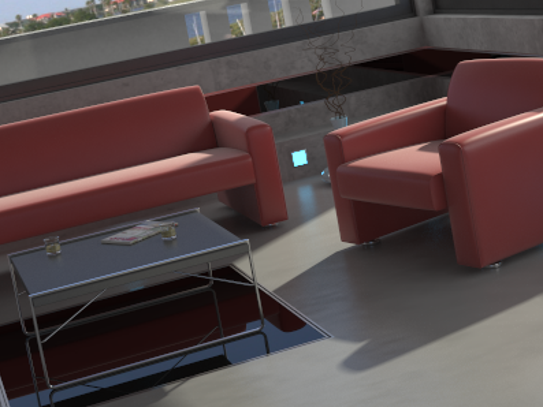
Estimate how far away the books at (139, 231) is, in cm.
615.1
